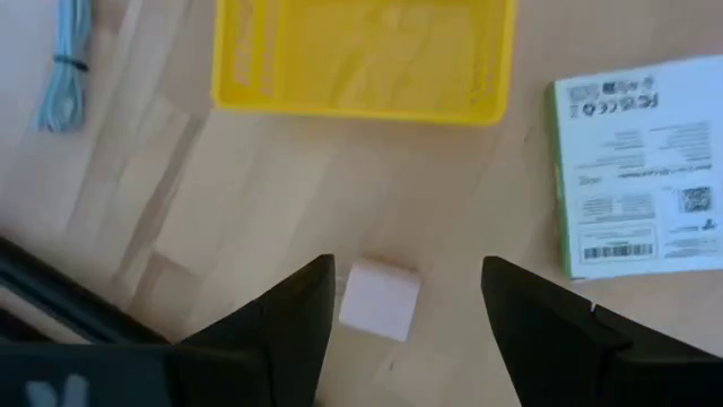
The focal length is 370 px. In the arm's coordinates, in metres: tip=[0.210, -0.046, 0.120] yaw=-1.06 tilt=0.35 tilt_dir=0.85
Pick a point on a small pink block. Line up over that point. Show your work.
Small pink block: at (380, 299)
Going straight down, the gripper lands at: (405, 231)
Gap right in the image ≈ -0.015 m
Gap up in the image ≈ -0.040 m
Image right, in the arm's axes = (cos(yaw), sin(yaw)) = (cos(-1.06), sin(-1.06)) = (0.489, -0.872)
Image up, in the arm's axes = (-sin(yaw), cos(yaw)) = (0.872, 0.489)
Move = gap right * image right + gap up * image up = -0.015 * (0.489, -0.872) + (-0.040) * (0.872, 0.489) = (-0.042, -0.006) m
Target = tip + move = (0.210, -0.046) + (-0.042, -0.006) = (0.168, -0.052) m
Length of the move = sqrt((-0.042)^2 + (-0.006)^2) = 0.042 m
Lined up before moving (within 0.02 m)? 0.042 >= 0.02, so no
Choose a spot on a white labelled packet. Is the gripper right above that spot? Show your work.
White labelled packet: at (633, 164)
Going straight down, the gripper lands at: (405, 231)
Gap right in the image ≈ 0.130 m
Gap up in the image ≈ 0.040 m
Image right, in the arm's axes = (cos(yaw), sin(yaw)) = (cos(-1.06), sin(-1.06)) = (0.489, -0.872)
Image up, in the arm's axes = (-sin(yaw), cos(yaw)) = (0.872, 0.489)
Move = gap right * image right + gap up * image up = 0.130 * (0.489, -0.872) + 0.040 * (0.872, 0.489) = (0.098, -0.094) m
Target = tip + move = (0.210, -0.046) + (0.098, -0.094) = (0.308, -0.140) m
Length of the move = sqrt(0.098^2 + (-0.094)^2) = 0.136 m
Lined up (within 0.02 m)? 0.136 >= 0.02, so no
